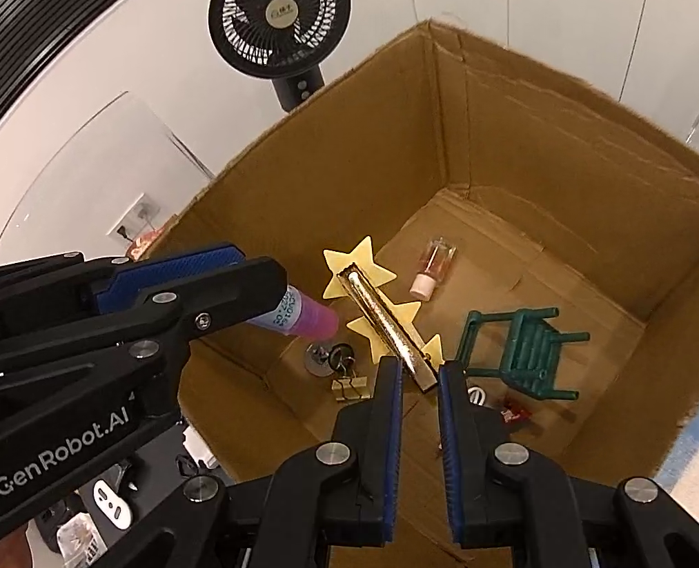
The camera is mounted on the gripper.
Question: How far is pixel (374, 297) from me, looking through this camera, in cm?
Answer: 12.9 centimetres

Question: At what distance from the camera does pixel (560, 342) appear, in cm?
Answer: 33.9 centimetres

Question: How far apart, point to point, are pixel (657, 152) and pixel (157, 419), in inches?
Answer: 11.2 inches

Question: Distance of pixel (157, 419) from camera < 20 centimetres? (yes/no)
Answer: yes

